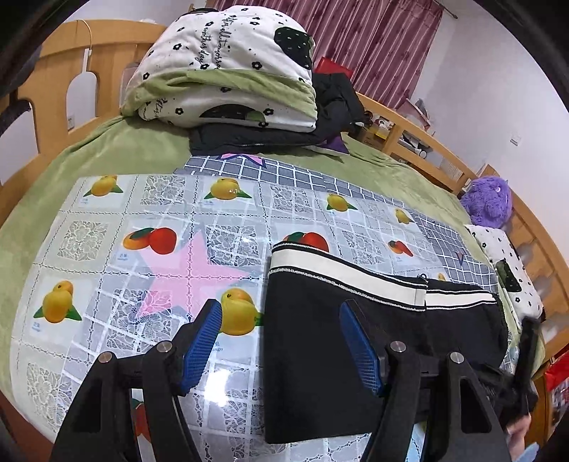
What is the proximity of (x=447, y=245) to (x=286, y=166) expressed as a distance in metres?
0.57

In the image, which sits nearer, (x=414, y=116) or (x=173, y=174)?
(x=173, y=174)

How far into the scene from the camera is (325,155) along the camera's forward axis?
0.70 m

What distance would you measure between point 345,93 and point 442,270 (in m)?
0.68

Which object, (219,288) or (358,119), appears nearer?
(219,288)

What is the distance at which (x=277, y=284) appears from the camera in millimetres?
262

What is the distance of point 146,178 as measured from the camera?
0.34m

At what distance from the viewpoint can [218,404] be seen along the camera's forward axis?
16.6 centimetres

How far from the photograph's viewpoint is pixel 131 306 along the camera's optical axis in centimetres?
20.2

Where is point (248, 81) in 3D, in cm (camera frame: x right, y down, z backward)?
(-8.1, -41.2, -43.0)

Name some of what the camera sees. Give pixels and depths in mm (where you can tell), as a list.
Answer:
- green bed (125, 146): 413 mm
- purple plush toy (489, 201)
- fruit-print tablecloth (107, 256): 229 mm

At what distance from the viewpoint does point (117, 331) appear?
0.18 meters

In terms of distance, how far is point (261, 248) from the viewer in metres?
0.33

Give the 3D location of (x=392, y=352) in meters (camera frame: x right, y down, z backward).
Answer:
(0.043, 0.041, -0.070)

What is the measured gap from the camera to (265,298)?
0.27m

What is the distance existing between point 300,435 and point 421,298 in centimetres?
31.7

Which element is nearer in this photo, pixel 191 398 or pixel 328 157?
pixel 191 398

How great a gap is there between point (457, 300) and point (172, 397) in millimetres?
552
